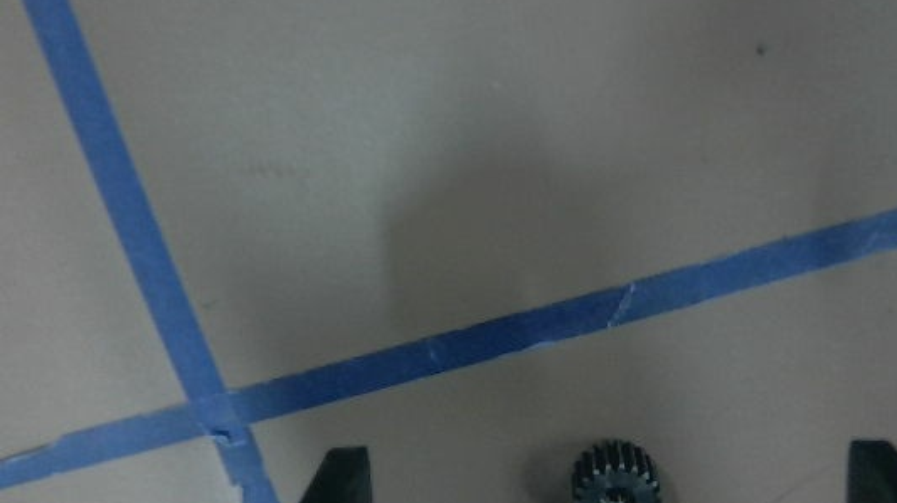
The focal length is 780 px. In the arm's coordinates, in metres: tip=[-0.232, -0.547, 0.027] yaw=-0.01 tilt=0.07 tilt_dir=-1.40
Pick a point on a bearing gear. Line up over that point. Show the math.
Bearing gear: at (615, 480)
Going straight down, the gripper lands at: (592, 387)
Error right in the picture ≈ 0.005 m
Error up in the picture ≈ -0.021 m
Picture right, in the arm's axes = (cos(yaw), sin(yaw)) = (cos(-0.01), sin(-0.01)) = (1.000, -0.010)
Picture up, in the arm's axes = (-sin(yaw), cos(yaw)) = (0.010, 1.000)
Move = error right · picture right + error up · picture up = 0.005 · (1.000, -0.010) + (-0.021) · (0.010, 1.000) = (0.005, -0.021) m
Target = tip + move = (-0.232, -0.547) + (0.005, -0.021) = (-0.227, -0.568) m
Distance to move = √(0.005² + (-0.021)²) = 0.022 m
Lined up already (within 0.02 m)? 0.022 ≥ 0.02, so no
